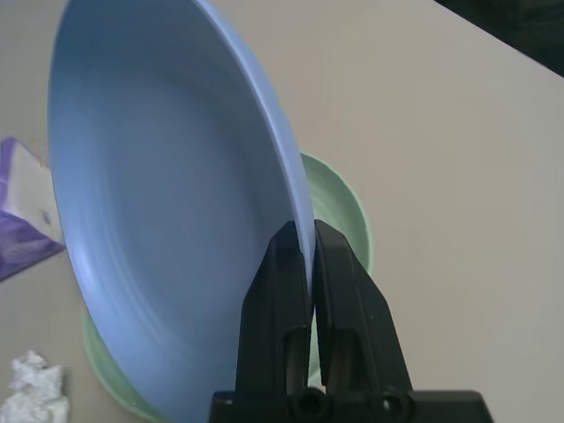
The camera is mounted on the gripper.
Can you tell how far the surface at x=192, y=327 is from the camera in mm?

around 182 millimetres

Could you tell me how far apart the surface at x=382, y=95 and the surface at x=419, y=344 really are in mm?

around 225 millimetres

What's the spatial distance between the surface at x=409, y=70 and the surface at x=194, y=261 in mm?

around 287 millimetres

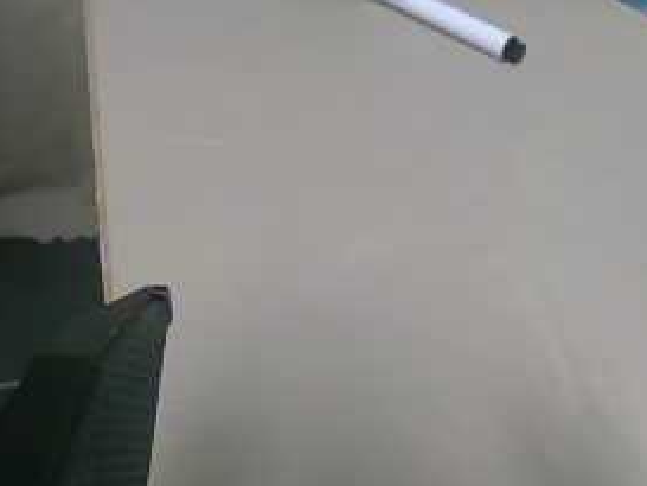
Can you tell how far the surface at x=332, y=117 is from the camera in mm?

around 324 millimetres

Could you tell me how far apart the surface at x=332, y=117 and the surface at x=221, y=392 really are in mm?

around 122 millimetres

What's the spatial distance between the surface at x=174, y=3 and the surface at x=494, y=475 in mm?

around 232 millimetres

